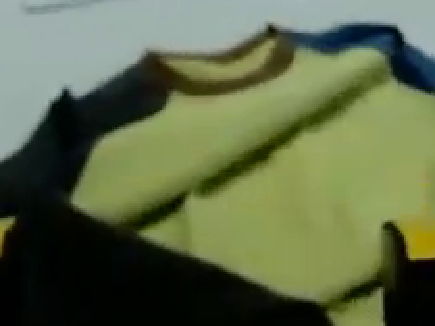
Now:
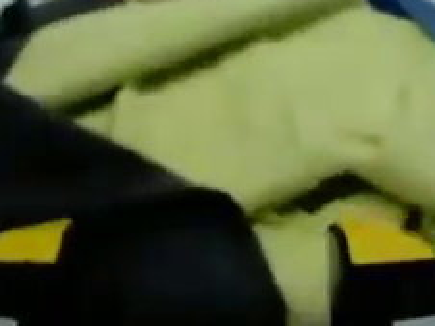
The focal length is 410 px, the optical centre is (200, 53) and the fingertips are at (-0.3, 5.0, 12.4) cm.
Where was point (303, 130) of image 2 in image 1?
[355, 221]
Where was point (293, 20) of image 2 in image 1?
[331, 106]
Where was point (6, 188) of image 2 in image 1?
[110, 316]
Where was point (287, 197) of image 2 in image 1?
[352, 288]
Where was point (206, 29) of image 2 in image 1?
[258, 128]
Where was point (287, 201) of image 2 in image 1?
[352, 290]
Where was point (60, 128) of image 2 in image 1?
[154, 256]
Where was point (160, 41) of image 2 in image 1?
[217, 145]
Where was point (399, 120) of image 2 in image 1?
[434, 201]
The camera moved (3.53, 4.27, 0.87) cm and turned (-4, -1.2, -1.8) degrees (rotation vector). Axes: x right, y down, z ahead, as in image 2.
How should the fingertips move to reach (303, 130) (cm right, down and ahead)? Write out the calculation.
In image 1: (355, 221)
Lens distortion: too large to triangulate
Depth by eye ≈ 19.3 cm
Right of the camera ≈ 5.0 cm
Down from the camera ≈ 3.7 cm
Offset = (right, down, depth) - fingertips = (5.0, 3.7, 19.3) - (-0.3, 5.0, 12.4) = (5.3, -1.3, 6.9) cm
Between the fingers? no
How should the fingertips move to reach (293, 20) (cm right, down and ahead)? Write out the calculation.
In image 1: (331, 106)
Lens distortion: small
With the camera's turn undone = (331, 106) rotated by (4, 1.2, 1.8) degrees = (338, 82)
Disparity in y = 82 - 20 = 62 px
Pixels from centre = 82 - 53 = 29 px
Depth = (focal length × move down - pixels from centre × move ahead) / disparity = (410 × 4.27 - 29 × 0.87) / 62 = (1750.7 - 25.23) / 62 = 1725.47 / 62 = 27.8 cm
Right of the camera = (x - centre x) × depth / focal length = (293 - 200) × 27.8 / 410 = 6.3 cm
Down from the camera = (y - centre y) × depth / focal length = (20 - 53) × 27.8 / 410 = -2.2 cm
Offset = (right, down, depth) - fingertips = (6.3, -2.2, 27.8) - (-0.3, 5.0, 12.4) = (6.6, -7.2, 15.4) cm
Between the fingers? no
